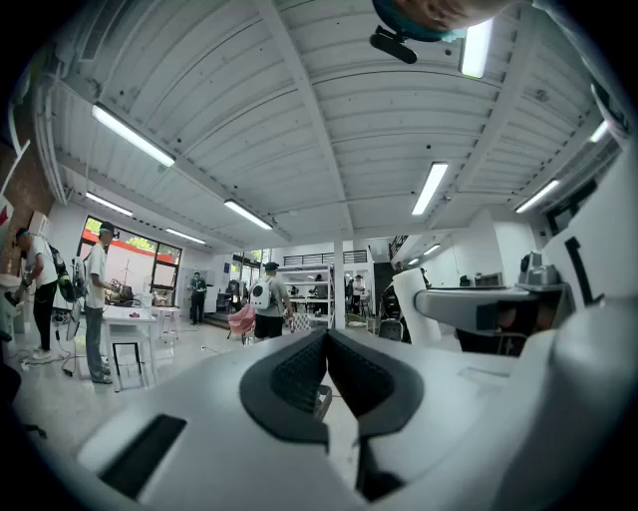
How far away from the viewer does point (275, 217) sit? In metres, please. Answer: The camera is 3.399 metres from point (275, 217).
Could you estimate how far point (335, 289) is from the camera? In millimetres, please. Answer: It's 3803 millimetres away.
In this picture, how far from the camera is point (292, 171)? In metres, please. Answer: It's about 2.064 metres away.
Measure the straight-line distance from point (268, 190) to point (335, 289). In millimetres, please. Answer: ~2763 millimetres
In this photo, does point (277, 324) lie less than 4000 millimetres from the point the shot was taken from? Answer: Yes.
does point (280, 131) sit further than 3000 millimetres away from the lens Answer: No.
